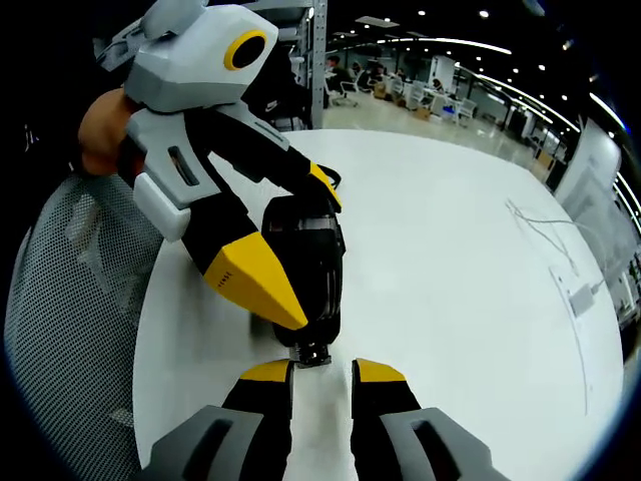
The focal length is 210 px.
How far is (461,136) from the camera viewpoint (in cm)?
258.8

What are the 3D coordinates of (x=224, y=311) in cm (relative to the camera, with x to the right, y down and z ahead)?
(-8.6, 4.9, 16.6)

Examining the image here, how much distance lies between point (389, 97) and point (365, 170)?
168.42 inches

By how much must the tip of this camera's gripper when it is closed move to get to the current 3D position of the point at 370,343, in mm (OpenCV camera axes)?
(33, 8, 28)

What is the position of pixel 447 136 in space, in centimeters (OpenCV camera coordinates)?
(187.5, -178.8, 244.5)

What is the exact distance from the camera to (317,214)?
0.121 metres

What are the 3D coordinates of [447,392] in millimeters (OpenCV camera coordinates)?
(102, 113, 125)

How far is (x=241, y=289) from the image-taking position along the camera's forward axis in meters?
0.080

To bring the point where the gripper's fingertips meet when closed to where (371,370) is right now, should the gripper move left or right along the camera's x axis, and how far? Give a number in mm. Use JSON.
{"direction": "right", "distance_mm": 19}

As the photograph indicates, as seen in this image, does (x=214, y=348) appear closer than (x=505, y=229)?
Yes

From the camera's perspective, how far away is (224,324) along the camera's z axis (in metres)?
0.159

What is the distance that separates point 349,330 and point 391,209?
6.35 inches

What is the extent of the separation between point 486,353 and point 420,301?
9.2 centimetres

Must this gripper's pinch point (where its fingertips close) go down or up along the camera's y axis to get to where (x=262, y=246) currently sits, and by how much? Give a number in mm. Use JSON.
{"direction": "up", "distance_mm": 65}

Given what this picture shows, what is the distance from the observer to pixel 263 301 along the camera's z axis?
0.084 m

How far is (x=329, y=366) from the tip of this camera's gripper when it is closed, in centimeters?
2.7

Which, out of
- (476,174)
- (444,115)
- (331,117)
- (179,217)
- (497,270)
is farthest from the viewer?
(444,115)

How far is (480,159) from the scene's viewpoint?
17.51 inches

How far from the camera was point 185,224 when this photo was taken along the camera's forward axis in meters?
0.068

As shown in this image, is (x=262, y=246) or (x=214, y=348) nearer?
(x=262, y=246)

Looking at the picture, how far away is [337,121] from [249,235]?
2.800 metres

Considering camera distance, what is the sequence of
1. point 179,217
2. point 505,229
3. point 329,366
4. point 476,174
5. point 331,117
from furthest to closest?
point 331,117
point 476,174
point 505,229
point 329,366
point 179,217

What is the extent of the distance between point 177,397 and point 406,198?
13.41 inches

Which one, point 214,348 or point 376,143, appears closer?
point 214,348

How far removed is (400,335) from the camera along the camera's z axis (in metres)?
0.158

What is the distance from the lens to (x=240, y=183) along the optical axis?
0.288 meters

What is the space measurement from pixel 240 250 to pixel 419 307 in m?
0.161
